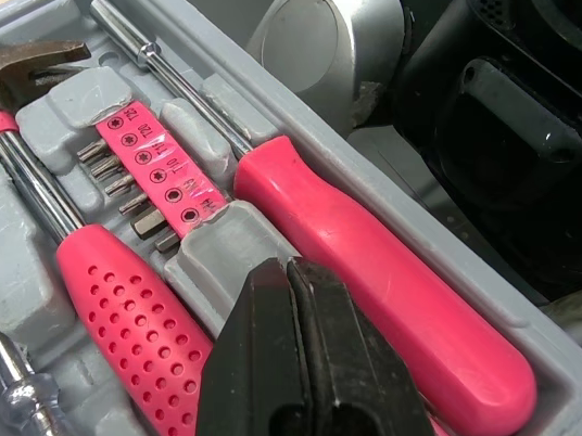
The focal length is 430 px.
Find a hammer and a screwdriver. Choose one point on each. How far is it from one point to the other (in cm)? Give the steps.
Hammer: pixel (2, 79), depth ≈ 13.8 cm
Screwdriver: pixel (470, 374), depth ≈ 9.0 cm
Difference in the image plane ≈ 15.0 cm
Depth difference = 13.8 − 9.0 = 4.8 cm
Straight-line distance = √(difference in the image plane² + depth difference²) = √(15.0² + 4.8²) = 15.7 cm
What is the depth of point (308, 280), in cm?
8.0
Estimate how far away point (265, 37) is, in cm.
27.0
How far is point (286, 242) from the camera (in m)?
0.111
